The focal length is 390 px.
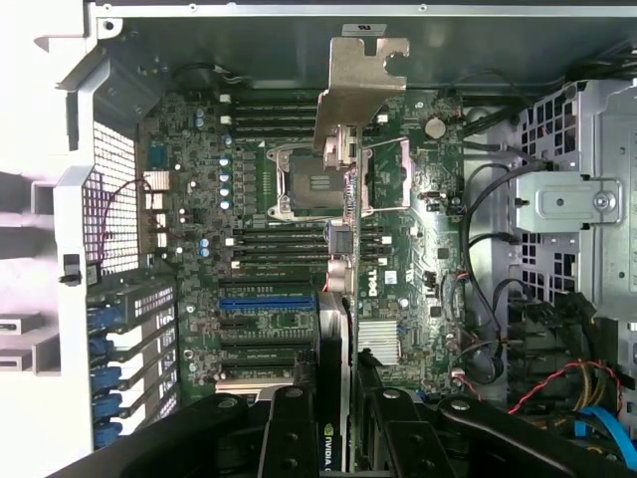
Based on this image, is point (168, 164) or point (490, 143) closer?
point (168, 164)

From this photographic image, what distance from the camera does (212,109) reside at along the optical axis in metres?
0.378

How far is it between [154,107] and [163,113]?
0.015 meters

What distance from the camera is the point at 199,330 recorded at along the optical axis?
1.269 feet

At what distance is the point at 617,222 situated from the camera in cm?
31.4

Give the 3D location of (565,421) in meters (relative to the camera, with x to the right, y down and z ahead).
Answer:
(0.194, 0.140, 0.303)

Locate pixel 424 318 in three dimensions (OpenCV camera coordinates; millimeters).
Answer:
(107, 75, 392)

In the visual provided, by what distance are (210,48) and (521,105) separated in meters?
0.301

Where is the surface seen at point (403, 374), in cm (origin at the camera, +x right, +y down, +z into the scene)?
(8.6, 13.2, 39.2)

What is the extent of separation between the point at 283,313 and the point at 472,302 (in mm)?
194

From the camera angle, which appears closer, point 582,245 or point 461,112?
point 582,245

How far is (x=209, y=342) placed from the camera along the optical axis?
1.270 feet

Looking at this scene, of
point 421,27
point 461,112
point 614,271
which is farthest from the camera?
point 461,112

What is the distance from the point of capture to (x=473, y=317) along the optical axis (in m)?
0.400

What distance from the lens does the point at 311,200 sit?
1.255 feet

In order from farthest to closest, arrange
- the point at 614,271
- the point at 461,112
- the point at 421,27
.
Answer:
the point at 461,112
the point at 614,271
the point at 421,27

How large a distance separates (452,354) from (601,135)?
0.234m

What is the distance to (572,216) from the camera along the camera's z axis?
0.311 m

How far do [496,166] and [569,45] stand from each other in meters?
0.129

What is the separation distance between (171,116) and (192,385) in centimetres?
26.6

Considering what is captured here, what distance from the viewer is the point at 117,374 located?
27.1 cm

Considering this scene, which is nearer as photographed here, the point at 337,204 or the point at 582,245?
the point at 582,245

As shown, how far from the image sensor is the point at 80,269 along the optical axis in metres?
0.233
